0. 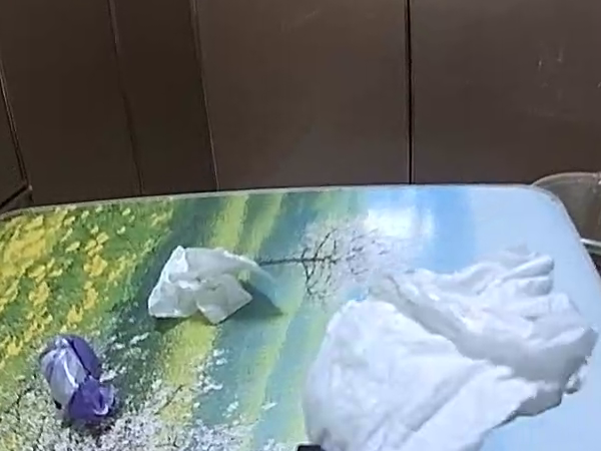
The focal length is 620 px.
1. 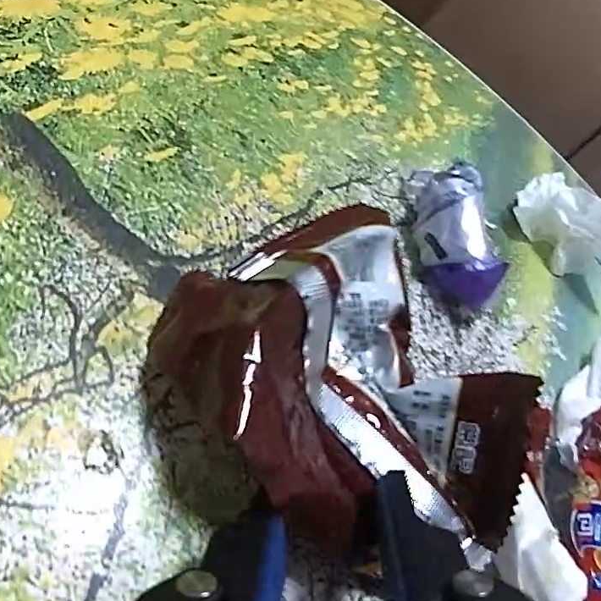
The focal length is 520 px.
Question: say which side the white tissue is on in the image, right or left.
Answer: right

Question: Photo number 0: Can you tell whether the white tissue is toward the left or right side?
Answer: left

